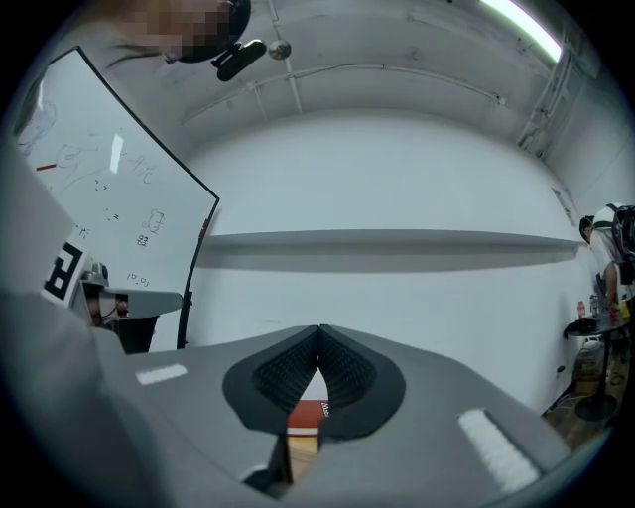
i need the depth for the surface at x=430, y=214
~24.1 in
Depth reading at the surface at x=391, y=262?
~28.2 in
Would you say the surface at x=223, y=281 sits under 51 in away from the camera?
Yes
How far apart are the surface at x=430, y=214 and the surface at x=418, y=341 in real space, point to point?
~23.3 in
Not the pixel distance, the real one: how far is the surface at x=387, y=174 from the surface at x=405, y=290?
~24.7 in
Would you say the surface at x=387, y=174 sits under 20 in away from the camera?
No
